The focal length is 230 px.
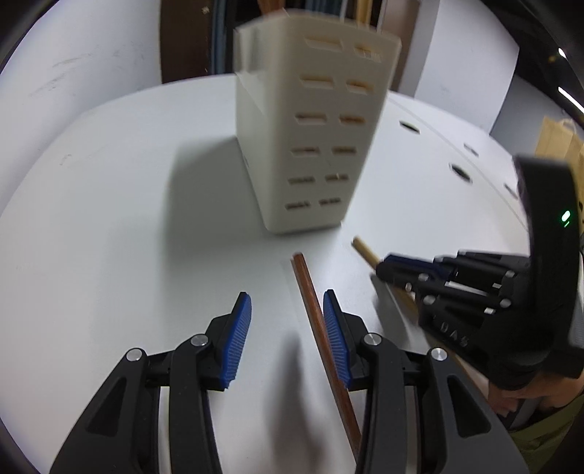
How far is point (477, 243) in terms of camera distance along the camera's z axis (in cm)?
22.9

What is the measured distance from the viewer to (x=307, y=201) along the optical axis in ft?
0.548

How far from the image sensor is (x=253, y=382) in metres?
0.119

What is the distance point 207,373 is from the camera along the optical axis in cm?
6.4

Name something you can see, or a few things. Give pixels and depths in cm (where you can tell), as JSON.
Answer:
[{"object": "brown paper bag", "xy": [558, 139]}, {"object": "white table", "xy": [109, 219], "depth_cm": 18.0}, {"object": "cream slotted utensil holder", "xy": [310, 139], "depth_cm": 12.3}, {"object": "dark brown chopstick", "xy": [313, 314], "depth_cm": 14.3}]

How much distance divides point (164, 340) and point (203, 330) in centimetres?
3.0

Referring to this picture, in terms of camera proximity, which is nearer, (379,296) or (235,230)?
(379,296)

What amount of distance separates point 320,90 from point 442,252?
0.209 metres

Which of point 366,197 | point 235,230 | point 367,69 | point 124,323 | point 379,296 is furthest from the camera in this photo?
point 366,197

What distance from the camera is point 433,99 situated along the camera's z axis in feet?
5.272

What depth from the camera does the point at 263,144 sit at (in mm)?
135

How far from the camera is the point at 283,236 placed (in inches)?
7.58

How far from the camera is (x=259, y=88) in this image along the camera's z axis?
11.4 cm

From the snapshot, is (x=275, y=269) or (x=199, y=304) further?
(x=275, y=269)

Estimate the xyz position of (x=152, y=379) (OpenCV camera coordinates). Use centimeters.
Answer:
(-5.1, 5.0, 6.0)

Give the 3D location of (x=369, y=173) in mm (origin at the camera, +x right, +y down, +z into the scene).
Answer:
(108, -96, 279)

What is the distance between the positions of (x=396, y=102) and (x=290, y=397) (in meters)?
0.906

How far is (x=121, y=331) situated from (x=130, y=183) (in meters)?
0.181
